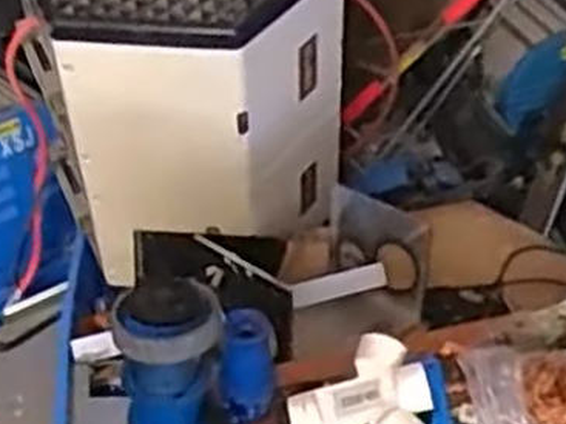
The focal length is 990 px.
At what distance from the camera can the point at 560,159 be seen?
6.491ft

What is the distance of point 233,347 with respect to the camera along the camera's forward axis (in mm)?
1024

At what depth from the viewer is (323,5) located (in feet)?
5.09

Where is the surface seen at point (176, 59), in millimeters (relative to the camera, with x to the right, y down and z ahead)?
(-150, -216, 1400)

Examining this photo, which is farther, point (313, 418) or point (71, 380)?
point (71, 380)

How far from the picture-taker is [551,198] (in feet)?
6.82

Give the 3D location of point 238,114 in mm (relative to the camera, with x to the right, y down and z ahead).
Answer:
(-67, -146, 1486)

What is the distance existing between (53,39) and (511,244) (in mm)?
851

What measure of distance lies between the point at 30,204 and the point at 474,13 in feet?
3.12

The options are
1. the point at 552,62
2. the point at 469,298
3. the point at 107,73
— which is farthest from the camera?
the point at 552,62

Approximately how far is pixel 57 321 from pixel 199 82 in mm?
874

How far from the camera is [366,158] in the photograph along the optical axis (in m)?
2.08

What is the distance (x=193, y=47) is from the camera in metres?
1.38

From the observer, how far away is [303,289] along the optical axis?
5.323 ft

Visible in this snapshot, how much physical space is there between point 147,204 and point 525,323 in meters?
0.70

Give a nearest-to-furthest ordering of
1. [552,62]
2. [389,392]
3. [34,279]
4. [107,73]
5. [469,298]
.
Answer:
[389,392]
[107,73]
[469,298]
[34,279]
[552,62]

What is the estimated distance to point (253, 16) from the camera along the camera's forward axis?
140.8 cm

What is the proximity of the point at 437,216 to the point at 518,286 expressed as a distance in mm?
216

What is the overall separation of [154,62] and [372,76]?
0.67 m

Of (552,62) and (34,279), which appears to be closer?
(34,279)

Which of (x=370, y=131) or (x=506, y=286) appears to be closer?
(x=506, y=286)

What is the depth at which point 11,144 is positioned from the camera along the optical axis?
72.91 inches

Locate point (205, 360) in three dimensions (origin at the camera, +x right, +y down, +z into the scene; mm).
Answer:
(-78, 149, 1004)
